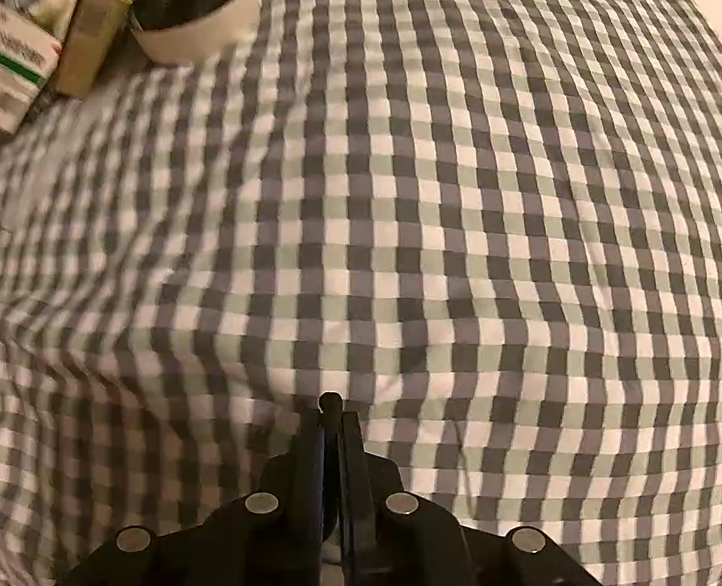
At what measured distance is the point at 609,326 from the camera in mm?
146

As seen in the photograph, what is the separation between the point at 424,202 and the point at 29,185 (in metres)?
0.234

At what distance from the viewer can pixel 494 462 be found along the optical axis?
0.137 metres

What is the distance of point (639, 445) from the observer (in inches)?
5.16

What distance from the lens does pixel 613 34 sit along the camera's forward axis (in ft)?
0.607

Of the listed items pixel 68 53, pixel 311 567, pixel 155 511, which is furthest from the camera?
pixel 68 53

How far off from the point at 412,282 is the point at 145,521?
0.155m

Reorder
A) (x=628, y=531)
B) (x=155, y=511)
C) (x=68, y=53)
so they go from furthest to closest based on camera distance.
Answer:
(x=68, y=53) → (x=155, y=511) → (x=628, y=531)

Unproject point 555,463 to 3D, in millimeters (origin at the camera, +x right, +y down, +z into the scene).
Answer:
(75, 63, 134)

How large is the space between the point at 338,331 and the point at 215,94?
0.142 meters

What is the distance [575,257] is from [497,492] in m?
0.099

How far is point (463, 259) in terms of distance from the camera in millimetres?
156

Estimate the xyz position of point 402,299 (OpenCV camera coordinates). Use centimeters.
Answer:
(1.5, 0.2, 15.2)

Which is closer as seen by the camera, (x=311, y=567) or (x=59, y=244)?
(x=311, y=567)

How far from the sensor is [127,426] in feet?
0.502

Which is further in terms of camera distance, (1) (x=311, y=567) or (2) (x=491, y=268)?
(2) (x=491, y=268)

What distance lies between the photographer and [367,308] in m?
0.152

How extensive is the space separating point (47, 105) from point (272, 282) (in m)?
0.236

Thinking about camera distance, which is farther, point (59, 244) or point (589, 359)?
point (59, 244)

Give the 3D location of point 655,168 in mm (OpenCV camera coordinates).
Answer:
(151, -65, 163)

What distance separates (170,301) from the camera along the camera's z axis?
15.6 centimetres

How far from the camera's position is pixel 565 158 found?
16.7 centimetres

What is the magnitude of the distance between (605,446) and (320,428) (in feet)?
0.372
